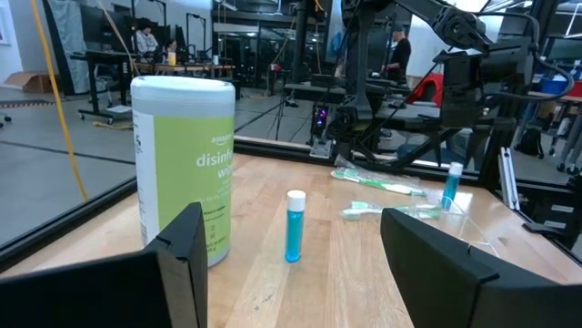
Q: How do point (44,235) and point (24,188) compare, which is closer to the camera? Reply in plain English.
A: Point (44,235) sits closer.
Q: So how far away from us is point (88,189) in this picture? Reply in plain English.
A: Somewhere near 2.26 m.
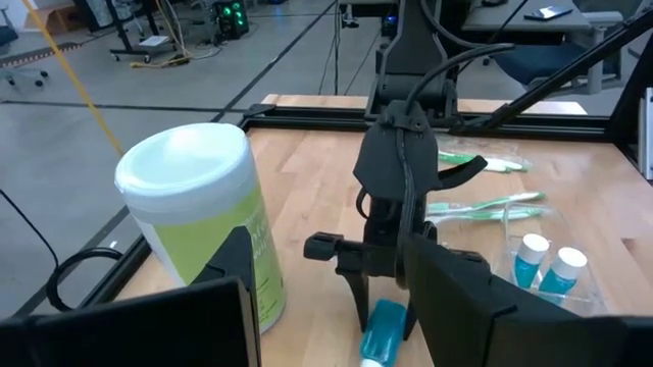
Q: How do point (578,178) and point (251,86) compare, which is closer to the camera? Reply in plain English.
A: Point (578,178) sits closer.
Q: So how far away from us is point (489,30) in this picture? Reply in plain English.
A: Somewhere near 1.06 m.
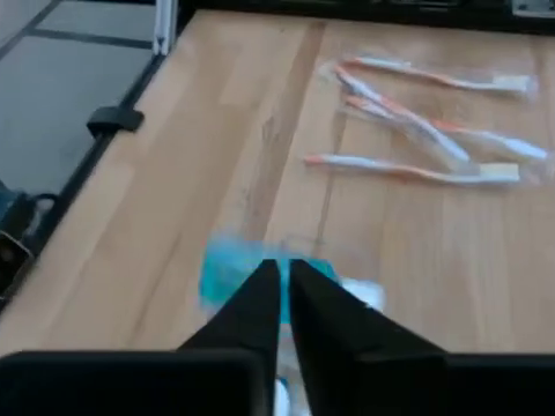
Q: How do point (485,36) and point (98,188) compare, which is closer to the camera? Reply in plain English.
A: Point (98,188) sits closer.
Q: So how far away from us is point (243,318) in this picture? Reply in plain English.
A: Somewhere near 0.07 m.
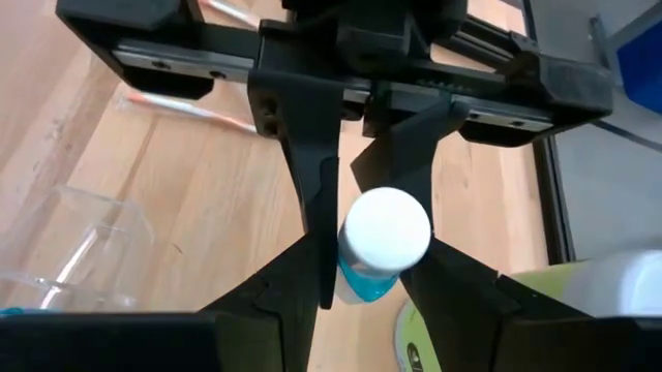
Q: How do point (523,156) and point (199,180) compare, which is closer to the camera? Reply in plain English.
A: Point (199,180) sits closer.
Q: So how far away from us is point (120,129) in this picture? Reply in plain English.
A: Somewhere near 0.31 m.
